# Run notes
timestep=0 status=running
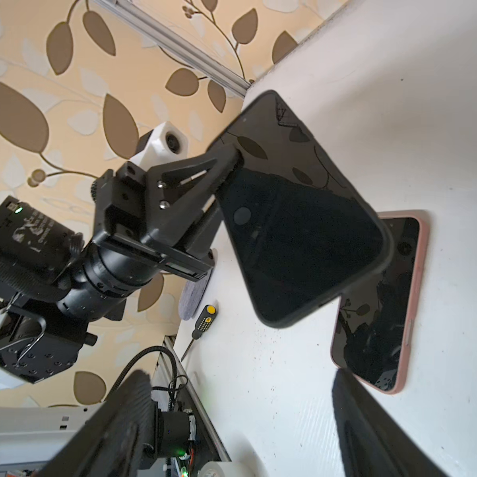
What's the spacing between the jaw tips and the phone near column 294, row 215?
8.3 cm
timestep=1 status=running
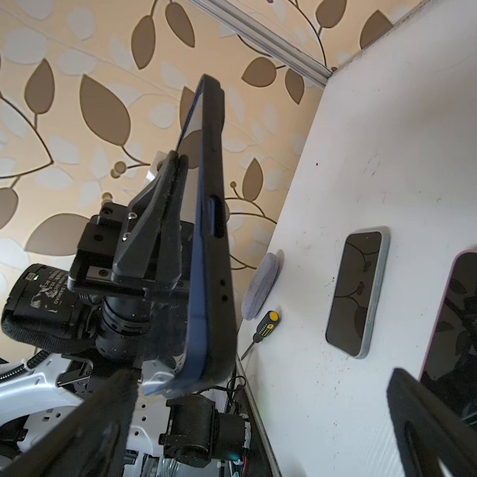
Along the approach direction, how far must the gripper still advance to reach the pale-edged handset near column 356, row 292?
20.9 cm
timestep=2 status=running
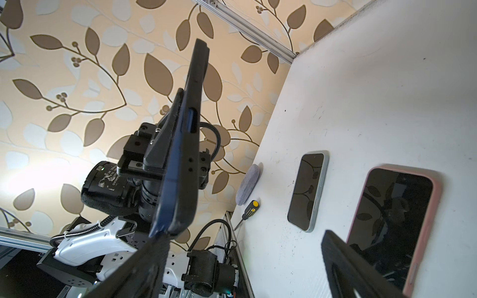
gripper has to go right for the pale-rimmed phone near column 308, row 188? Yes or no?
Yes
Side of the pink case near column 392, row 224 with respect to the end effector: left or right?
Right
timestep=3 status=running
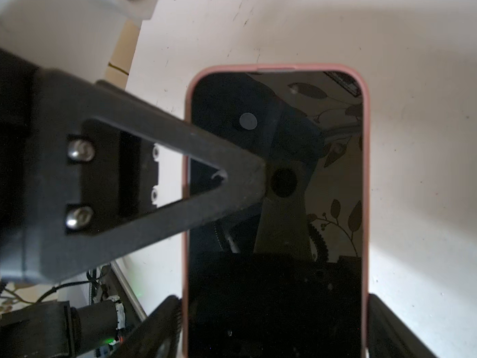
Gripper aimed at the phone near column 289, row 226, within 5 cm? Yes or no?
Yes
